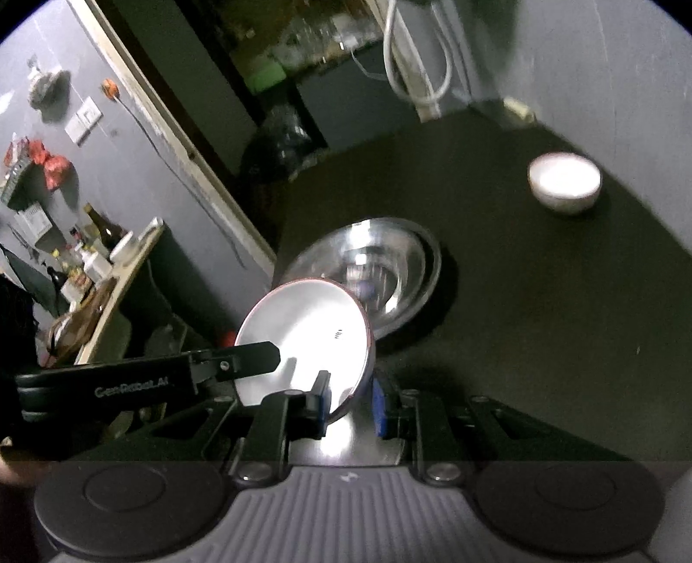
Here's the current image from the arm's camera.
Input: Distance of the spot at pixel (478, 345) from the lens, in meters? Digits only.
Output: 0.237
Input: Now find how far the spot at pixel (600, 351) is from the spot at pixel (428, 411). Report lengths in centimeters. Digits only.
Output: 19.6
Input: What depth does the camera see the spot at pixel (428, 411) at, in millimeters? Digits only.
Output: 80
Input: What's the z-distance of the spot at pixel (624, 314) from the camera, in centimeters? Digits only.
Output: 18.5
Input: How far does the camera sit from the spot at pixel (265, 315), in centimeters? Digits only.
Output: 17.7
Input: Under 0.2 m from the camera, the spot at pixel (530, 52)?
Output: no
